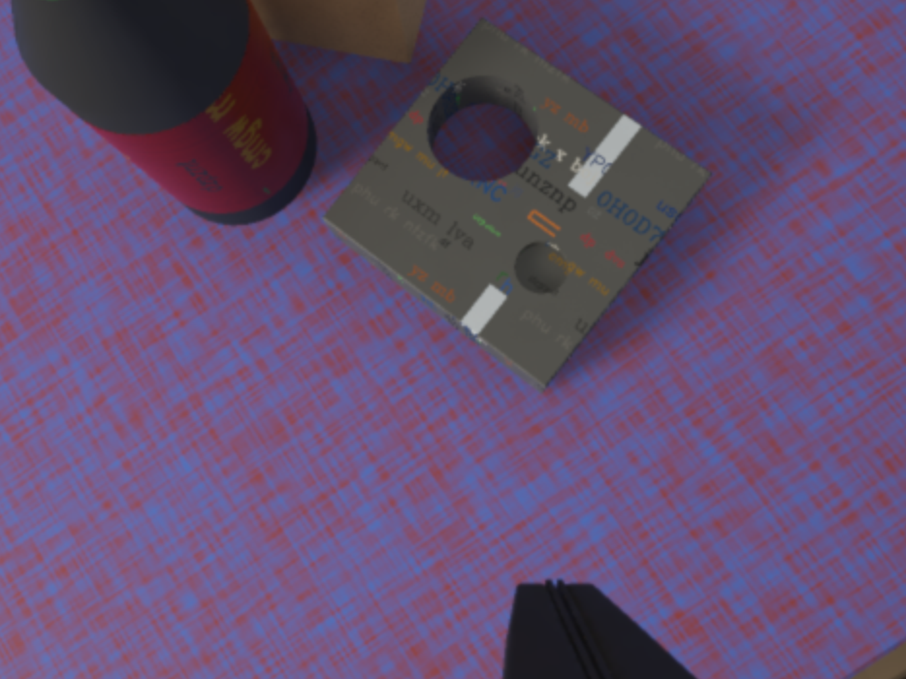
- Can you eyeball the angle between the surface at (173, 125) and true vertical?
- 1°.
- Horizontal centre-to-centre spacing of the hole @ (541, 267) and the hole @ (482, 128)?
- 5 centimeters.
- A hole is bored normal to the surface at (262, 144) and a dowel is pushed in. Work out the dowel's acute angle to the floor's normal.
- 90°.
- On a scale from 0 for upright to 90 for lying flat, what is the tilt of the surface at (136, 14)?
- 26°.
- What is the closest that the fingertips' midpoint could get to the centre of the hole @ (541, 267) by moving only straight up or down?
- 8 centimeters.
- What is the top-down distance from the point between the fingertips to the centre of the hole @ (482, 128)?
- 12 centimeters.
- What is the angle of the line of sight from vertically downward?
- 9°.
